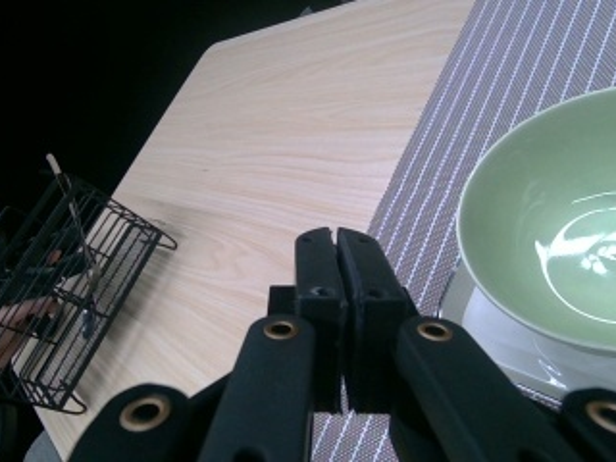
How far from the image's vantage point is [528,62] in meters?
0.316

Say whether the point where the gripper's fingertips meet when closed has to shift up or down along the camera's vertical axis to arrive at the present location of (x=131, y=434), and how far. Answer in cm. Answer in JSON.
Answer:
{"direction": "down", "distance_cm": 1.9}

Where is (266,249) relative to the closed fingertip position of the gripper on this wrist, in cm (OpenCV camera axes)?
(-4.2, 1.0, 27.1)

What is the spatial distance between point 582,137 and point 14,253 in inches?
23.10

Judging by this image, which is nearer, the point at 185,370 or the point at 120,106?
the point at 185,370

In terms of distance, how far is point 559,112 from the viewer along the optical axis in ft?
0.666

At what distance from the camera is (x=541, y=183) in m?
0.219

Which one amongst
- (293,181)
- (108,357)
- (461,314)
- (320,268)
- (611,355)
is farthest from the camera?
(108,357)

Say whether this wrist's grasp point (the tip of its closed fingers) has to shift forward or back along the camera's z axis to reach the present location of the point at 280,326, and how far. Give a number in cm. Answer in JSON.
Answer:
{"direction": "back", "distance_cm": 4.0}

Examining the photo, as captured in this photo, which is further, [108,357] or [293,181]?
[108,357]

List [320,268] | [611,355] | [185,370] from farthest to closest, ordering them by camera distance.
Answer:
1. [185,370]
2. [611,355]
3. [320,268]

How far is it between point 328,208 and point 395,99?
11.9 centimetres

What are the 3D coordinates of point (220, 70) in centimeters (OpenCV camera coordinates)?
(-13.9, -25.5, 65.7)

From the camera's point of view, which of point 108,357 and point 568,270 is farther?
point 108,357

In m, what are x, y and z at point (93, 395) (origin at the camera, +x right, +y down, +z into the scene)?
(-0.226, 0.173, 0.428)

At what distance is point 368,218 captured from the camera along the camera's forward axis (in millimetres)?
332

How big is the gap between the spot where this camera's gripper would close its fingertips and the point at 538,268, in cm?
16.0

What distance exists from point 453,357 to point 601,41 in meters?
0.321

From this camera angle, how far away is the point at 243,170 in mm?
473

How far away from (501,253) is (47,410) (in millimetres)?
506

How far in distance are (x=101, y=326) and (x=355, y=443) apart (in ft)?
1.047

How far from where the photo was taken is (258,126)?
502 millimetres

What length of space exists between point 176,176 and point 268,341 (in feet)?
1.762

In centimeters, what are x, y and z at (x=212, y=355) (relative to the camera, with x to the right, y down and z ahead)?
(-8.2, 10.7, 35.6)

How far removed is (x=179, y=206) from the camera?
0.520 meters

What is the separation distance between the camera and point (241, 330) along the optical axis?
0.352m

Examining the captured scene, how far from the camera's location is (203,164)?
538 mm
